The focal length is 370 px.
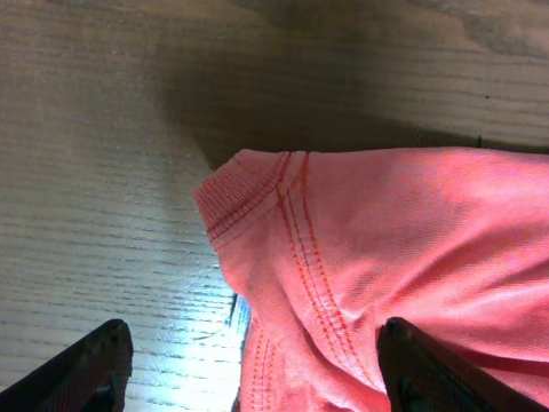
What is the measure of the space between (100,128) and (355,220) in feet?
0.345

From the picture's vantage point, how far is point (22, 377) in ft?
0.508

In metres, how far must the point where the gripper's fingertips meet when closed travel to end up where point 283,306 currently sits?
0.042

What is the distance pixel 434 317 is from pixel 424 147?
70 mm

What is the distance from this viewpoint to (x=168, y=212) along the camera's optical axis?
15.1 cm

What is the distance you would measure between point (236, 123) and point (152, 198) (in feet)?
0.150

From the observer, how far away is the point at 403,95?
154 millimetres

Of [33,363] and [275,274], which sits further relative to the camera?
[33,363]

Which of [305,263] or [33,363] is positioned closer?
[305,263]

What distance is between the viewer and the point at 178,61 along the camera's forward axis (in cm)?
14.2

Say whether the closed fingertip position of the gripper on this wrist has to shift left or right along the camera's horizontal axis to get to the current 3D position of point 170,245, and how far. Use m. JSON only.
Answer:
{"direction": "left", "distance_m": 0.038}

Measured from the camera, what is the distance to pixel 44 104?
0.139 m

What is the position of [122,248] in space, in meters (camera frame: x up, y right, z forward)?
(-0.018, -0.063, 0.151)

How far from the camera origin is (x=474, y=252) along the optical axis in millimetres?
151

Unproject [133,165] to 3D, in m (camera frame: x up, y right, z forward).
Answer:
(0.016, -0.057, 0.146)

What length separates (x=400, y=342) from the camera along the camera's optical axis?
8.4 centimetres

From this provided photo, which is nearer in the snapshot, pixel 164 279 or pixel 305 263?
pixel 305 263

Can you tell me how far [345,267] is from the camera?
138 millimetres

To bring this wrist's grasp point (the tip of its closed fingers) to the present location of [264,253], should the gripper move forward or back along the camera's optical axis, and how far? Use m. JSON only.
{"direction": "forward", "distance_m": 0.037}

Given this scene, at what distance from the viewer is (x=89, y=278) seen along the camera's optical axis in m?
0.152

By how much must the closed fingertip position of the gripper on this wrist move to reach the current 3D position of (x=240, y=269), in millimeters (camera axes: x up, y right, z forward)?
(11, -6, 36)

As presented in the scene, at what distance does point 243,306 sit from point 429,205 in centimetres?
8.7

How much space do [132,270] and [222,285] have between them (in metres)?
0.038

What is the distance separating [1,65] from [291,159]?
11.6 cm

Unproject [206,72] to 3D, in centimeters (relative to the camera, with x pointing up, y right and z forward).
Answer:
(5.2, -2.7, 14.4)
